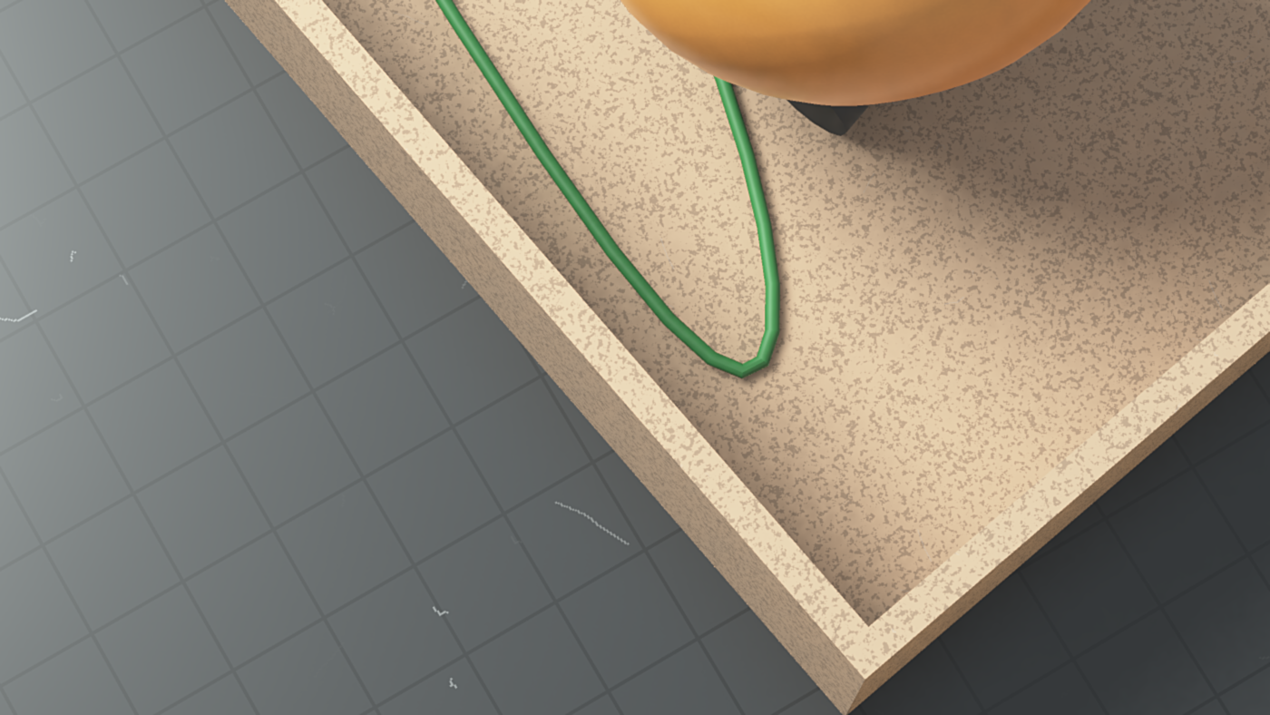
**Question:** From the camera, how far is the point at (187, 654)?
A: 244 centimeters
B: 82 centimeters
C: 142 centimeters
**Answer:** B

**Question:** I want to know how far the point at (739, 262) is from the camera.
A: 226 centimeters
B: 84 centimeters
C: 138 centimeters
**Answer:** B

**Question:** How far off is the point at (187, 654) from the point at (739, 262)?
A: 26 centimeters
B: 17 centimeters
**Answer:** B

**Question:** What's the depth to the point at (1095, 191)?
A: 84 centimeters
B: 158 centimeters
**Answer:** A

